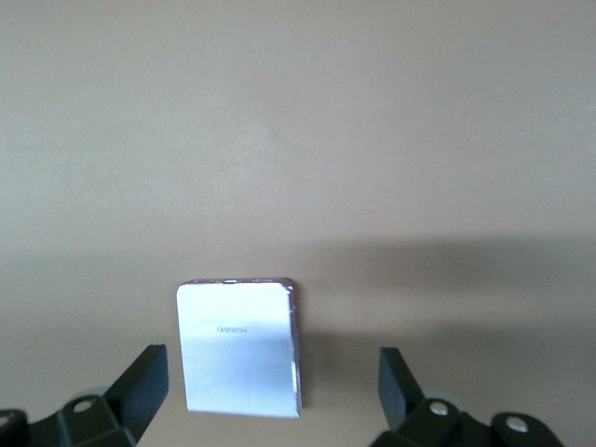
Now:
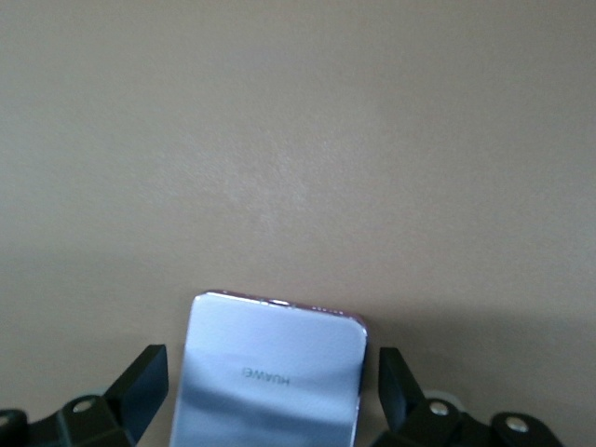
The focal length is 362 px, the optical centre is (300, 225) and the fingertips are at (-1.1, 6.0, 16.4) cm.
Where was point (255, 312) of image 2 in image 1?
[216, 291]
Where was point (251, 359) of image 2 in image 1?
[220, 322]
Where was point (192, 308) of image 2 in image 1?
[176, 296]
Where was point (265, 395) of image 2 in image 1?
[235, 351]
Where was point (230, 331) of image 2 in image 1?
[203, 307]
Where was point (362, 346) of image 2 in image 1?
[287, 300]
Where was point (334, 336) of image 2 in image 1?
[268, 297]
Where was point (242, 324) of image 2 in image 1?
[210, 300]
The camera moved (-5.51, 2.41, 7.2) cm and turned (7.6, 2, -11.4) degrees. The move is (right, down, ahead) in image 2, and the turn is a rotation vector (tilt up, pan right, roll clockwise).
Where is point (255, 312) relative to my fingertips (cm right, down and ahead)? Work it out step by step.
Same point in image 1: (216, 291)
Lens distortion: small
Without the rotation = (216, 291) rotated by (-7.6, -2, 11.4) degrees = (183, 322)
Shift in x = 183 - 255 = -72 px
Pixels from centre = 183 - 300 = -117 px
Depth = (focal length · move right - pixels from centre · move ahead) / shift = (362 · (-5.51) - (-117) · 7.2) / (-72) = (-1994.62 - (-842.4)) / (-72) = -1152.22 / (-72) = 16.0 cm
Right of the camera = (x - centre x) · depth / focal length = (255 - 300) · 16.0 / 362 = -2.0 cm
Down from the camera = (y - centre y) · depth / focal length = (312 - 225) · 16.0 / 362 = 3.8 cm
From the fingertips = (right, down, depth) - fingertips = (-2.0, 3.8, 16.0) - (-1.1, 6.0, 16.4) = (-0.9, -2.2, -0.4) cm
Between the fingers? no
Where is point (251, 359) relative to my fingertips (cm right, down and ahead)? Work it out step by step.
Same point in image 1: (220, 322)
Lens distortion: small
Without the rotation = (220, 322) rotated by (-7.6, -2, 11.4) degrees = (179, 356)
Shift in x = 179 - 251 = -72 px
Pixels from centre = 179 - 300 = -121 px
Depth = (focal length · move right - pixels from centre · move ahead) / shift = (362 · (-5.51) - (-121) · 7.2) / (-72) = (-1994.62 - (-871.2)) / (-72) = -1123.42 / (-72) = 15.6 cm
Right of the camera = (x - centre x) · depth / focal length = (251 - 300) · 15.6 / 362 = -2.1 cm
Down from the camera = (y - centre y) · depth / focal length = (359 - 225) · 15.6 / 362 = 5.8 cm
From the fingertips = (right, down, depth) - fingertips = (-2.1, 5.8, 15.6) - (-1.1, 6.0, 16.4) = (-1.0, -0.2, -0.8) cm
Between the fingers? yes
